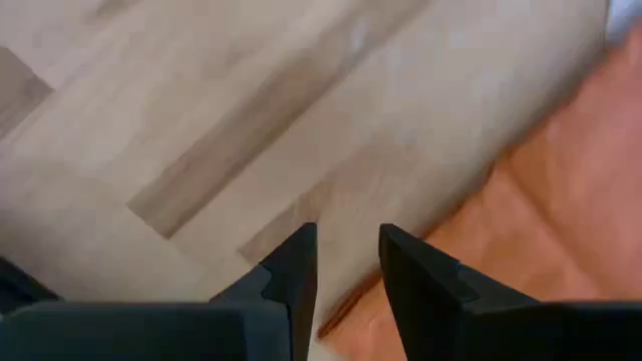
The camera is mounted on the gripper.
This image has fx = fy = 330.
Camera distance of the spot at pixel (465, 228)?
Somewhere near 15.0 cm.
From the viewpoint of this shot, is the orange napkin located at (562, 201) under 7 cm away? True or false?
false
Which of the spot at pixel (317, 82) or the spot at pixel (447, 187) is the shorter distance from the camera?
The spot at pixel (317, 82) is nearer the lens.
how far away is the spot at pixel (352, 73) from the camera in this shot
Around 12.8 cm.
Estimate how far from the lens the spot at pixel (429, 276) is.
Around 6.9 cm.
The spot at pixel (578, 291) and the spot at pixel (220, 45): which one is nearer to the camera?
The spot at pixel (220, 45).
